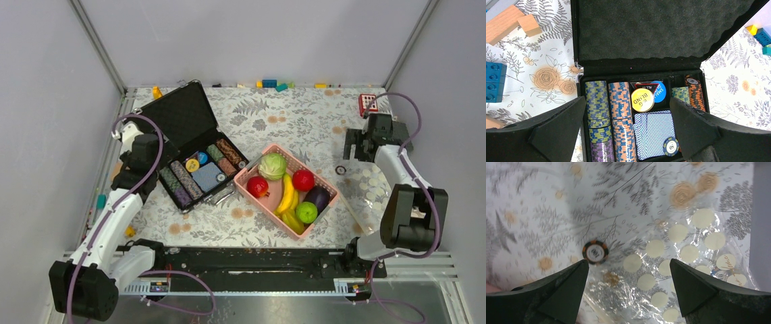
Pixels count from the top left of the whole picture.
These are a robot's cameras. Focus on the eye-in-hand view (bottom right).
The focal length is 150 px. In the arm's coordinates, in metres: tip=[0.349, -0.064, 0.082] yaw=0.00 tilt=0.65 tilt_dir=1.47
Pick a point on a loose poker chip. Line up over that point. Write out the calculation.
Loose poker chip: at (595, 252)
Where the gripper would land: (625, 244)
Gap right in the picture ≈ -0.047 m
Gap up in the picture ≈ -0.011 m
Picture right, in the arm's axes = (cos(yaw), sin(yaw)) = (cos(0.00), sin(0.00)) = (1.000, 0.000)
Picture up, in the arm's axes = (-sin(yaw), cos(yaw)) = (0.000, 1.000)
Move = gap right × picture right + gap up × picture up = -0.047 × (1.000, 0.000) + (-0.011) × (0.000, 1.000) = (-0.047, -0.011) m
Goal = tip + move = (0.349, -0.064) + (-0.047, -0.011) = (0.302, -0.075) m
Distance to move = √((-0.047)² + (-0.011)²) = 0.048 m
Lined up before the move (within 0.02 m)? 0.048 ≥ 0.02, so no
